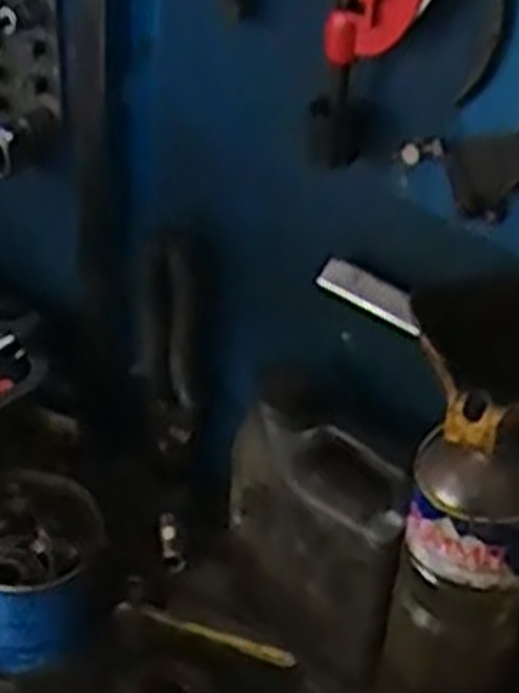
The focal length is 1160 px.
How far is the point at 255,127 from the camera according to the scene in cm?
65.9

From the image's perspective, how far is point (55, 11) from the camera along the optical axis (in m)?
0.729

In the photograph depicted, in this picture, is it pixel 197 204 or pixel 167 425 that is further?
pixel 167 425

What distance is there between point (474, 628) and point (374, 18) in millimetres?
316

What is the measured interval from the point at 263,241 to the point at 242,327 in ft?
0.186

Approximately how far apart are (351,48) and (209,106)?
120mm

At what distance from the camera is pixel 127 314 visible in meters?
0.808

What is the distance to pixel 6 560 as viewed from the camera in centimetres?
69.4

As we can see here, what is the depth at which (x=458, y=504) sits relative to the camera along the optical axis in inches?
22.73

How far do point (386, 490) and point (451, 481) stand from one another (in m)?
0.076

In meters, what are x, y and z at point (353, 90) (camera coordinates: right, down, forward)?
(0.047, -0.125, 0.599)

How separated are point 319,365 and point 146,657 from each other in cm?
22.4

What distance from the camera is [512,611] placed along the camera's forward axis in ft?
2.018

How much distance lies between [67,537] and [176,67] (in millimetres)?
284

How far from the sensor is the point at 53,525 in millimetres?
702

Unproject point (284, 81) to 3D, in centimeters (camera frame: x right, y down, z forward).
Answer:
(1.3, -13.5, 62.7)

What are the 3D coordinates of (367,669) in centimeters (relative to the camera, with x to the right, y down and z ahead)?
(6.9, 20.6, 71.7)

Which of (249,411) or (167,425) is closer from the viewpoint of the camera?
(249,411)

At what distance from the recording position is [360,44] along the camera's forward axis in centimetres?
57.7

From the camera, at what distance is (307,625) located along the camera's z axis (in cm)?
73.8
